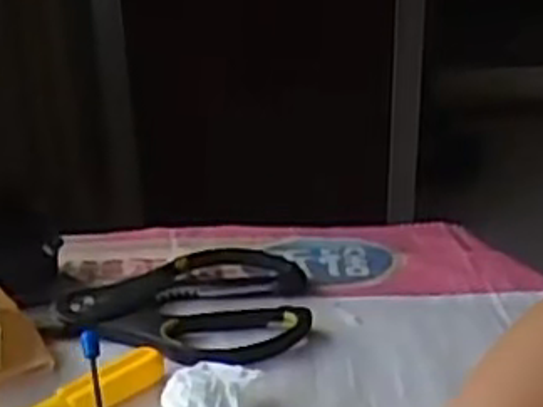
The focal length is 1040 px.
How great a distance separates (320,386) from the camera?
1.658 ft

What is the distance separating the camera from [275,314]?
0.544m

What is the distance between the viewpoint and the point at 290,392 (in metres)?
0.499

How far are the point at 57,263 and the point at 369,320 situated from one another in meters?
0.191

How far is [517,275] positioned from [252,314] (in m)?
0.151

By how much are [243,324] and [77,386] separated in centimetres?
10.2

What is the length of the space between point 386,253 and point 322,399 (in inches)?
5.43

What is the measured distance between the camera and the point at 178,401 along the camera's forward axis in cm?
47.0

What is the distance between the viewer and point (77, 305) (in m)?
0.550

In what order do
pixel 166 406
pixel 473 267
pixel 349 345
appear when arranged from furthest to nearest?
pixel 473 267 → pixel 349 345 → pixel 166 406

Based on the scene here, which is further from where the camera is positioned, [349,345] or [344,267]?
[344,267]

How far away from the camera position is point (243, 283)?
0.576m

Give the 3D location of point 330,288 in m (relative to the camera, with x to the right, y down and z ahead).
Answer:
(0.033, 0.048, 0.587)

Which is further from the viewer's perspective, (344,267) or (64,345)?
(344,267)

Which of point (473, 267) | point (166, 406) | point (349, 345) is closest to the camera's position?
point (166, 406)

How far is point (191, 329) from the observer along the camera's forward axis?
0.538 meters

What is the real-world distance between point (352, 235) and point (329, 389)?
146mm

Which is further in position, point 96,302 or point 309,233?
point 309,233

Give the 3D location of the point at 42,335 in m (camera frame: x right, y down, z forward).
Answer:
(-0.121, 0.070, 0.540)

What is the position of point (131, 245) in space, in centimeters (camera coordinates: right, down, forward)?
(-8.5, 2.5, 62.8)

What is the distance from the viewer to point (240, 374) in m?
0.482

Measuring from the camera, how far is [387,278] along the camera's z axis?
23.34 inches
